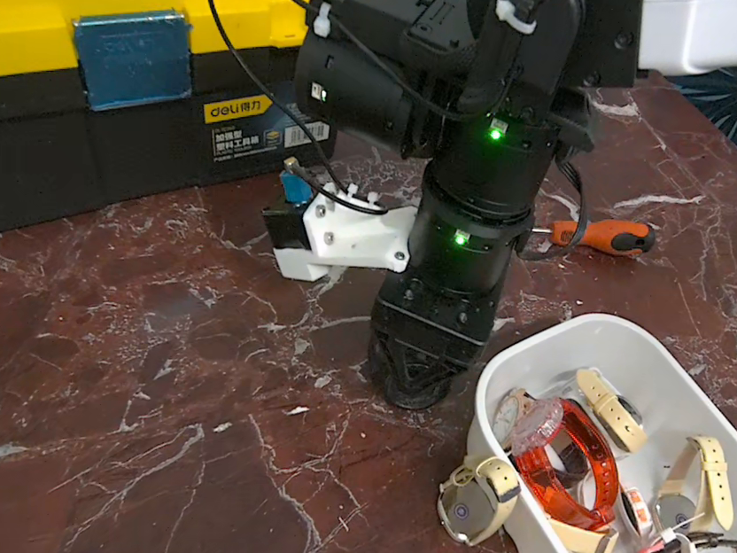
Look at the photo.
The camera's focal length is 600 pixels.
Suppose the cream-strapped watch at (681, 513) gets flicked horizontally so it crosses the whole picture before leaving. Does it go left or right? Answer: Left.
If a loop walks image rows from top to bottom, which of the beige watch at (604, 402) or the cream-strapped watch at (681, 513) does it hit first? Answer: The beige watch.
